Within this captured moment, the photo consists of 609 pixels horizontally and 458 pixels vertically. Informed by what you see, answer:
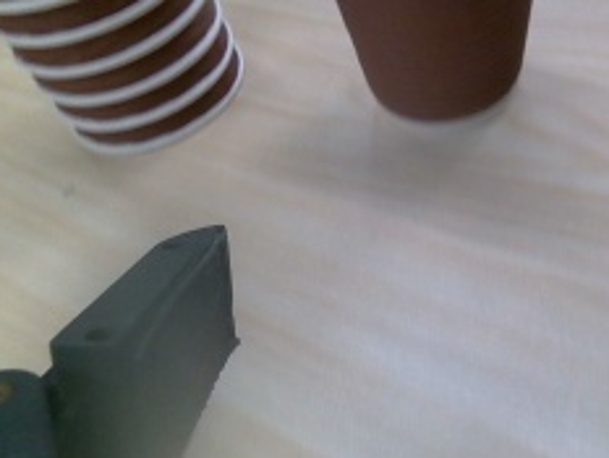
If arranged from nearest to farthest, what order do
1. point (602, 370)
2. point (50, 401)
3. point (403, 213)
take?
1. point (50, 401)
2. point (602, 370)
3. point (403, 213)

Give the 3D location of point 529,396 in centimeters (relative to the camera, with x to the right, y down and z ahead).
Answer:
(6.4, 4.8, 15.5)

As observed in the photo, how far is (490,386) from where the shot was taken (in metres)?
0.16

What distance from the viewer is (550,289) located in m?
0.17

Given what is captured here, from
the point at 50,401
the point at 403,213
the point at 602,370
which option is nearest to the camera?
the point at 50,401

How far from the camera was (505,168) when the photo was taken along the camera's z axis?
20.6 centimetres

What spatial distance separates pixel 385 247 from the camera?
7.88 inches

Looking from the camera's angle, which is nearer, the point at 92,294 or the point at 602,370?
the point at 602,370

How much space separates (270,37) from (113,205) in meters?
0.12

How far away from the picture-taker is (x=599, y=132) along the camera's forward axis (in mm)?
204

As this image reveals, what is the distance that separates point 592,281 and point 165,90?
18.4 cm

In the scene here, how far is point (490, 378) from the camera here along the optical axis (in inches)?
6.36

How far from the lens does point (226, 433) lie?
17.6cm

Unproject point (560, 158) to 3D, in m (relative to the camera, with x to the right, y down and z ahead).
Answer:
(0.096, -0.026, 0.201)

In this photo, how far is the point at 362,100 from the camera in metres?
0.25

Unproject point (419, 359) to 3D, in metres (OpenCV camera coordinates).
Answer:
(0.035, 0.040, 0.171)

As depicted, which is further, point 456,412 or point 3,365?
point 3,365

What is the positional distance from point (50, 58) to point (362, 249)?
0.459ft

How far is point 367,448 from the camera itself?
0.16m

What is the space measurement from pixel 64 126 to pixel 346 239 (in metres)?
0.17

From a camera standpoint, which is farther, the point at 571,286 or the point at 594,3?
the point at 594,3

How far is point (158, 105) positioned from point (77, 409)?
0.649 ft

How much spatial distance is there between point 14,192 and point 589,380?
248 millimetres
